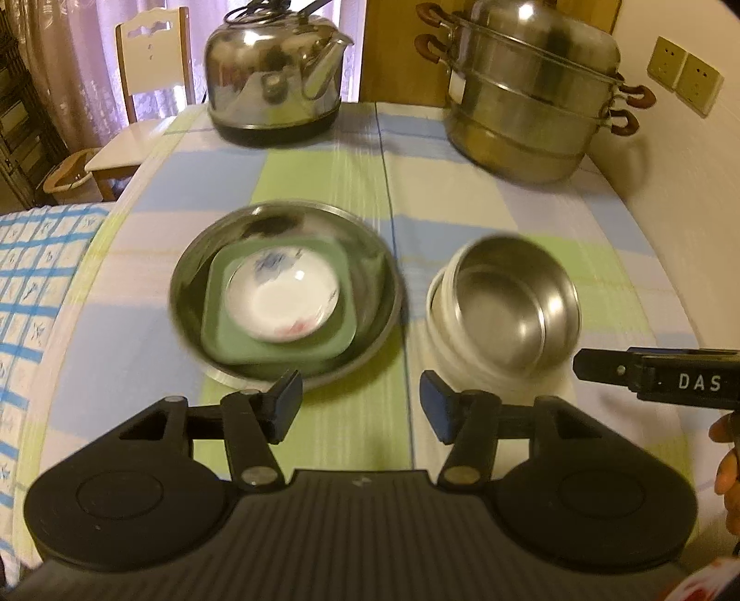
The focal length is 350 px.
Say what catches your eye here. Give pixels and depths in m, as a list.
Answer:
- blue motif (271, 263): 0.330 m
- wide round stainless-steel plate (370, 301): 0.312 m

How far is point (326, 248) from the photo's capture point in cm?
34.8

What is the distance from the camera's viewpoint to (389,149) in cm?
49.8

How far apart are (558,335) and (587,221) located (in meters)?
0.311

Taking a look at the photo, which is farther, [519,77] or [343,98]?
[343,98]

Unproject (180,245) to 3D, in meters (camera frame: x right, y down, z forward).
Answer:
(-0.207, -0.055, 0.354)

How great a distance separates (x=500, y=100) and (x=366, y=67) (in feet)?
0.961

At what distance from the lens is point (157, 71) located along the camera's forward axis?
1059mm

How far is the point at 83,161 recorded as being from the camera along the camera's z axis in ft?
4.249

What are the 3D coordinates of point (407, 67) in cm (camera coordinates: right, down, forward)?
(8.8, -42.4, 54.5)

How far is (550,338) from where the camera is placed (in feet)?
0.818

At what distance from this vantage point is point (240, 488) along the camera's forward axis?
5.6 cm

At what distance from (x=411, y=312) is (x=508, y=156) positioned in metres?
0.290

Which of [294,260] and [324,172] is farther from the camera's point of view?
[324,172]

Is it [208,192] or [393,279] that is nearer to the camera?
[393,279]

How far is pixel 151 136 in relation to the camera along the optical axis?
1142 millimetres

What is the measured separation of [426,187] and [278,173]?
20.3cm

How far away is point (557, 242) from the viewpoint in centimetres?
40.5
